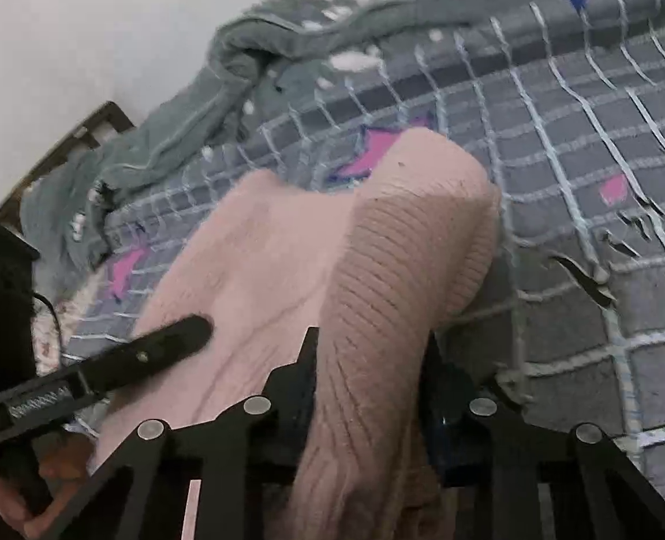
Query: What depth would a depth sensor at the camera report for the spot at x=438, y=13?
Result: around 29.1 centimeters
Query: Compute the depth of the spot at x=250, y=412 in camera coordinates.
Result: around 8.0 centimeters
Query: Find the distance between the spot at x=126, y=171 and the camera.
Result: around 57.0 centimeters
